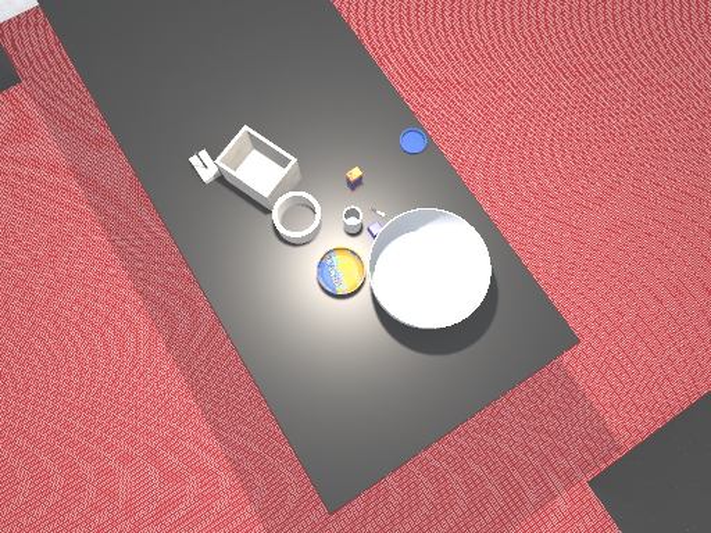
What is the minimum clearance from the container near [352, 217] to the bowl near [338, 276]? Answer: 4 cm
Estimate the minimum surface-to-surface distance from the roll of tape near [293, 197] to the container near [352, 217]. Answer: 4 cm
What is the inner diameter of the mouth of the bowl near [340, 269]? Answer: 9 cm
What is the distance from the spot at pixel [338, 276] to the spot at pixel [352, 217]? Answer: 13 cm
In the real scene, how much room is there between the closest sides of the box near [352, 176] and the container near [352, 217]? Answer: 5 cm
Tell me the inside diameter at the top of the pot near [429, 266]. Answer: 21 cm
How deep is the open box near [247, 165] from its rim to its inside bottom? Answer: 8 cm
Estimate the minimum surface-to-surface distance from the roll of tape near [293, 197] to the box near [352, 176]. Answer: 8 cm
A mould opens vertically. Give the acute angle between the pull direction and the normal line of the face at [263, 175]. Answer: 0 deg
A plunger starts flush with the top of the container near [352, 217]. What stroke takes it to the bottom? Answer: 5 cm
